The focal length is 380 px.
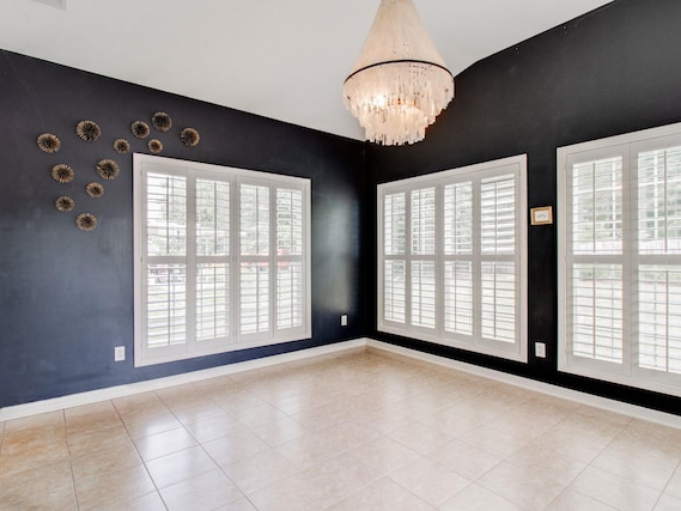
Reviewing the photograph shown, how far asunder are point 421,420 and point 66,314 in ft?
9.30

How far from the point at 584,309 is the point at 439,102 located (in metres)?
2.07

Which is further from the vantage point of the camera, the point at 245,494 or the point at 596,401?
the point at 596,401

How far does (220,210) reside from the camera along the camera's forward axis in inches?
147

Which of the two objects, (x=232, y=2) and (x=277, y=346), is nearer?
(x=232, y=2)

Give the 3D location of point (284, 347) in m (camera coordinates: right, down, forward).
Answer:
(-0.62, 1.02, 4.25)

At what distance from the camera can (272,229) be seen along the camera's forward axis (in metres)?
4.12

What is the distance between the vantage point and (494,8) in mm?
2956

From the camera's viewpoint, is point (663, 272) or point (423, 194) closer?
point (663, 272)

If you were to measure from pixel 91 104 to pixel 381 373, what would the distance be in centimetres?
350

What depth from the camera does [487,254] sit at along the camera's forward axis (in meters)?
3.62

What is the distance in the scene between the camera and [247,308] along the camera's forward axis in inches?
154

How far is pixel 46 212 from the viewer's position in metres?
2.94

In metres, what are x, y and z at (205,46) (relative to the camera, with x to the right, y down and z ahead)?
(-1.04, -1.62, 2.97)

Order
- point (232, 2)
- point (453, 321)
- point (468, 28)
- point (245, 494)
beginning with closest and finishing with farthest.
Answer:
point (245, 494)
point (232, 2)
point (468, 28)
point (453, 321)

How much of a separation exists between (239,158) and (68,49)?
5.11 feet

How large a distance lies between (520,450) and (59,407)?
3.32 metres

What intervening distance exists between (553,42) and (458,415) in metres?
3.15

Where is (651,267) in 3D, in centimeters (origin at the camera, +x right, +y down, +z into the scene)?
(217, 8, 268)

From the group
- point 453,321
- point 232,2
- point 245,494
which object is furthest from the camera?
point 453,321

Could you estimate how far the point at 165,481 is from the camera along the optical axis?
81.3 inches

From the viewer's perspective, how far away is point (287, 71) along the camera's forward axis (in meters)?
3.42

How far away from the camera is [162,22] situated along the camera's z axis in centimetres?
269
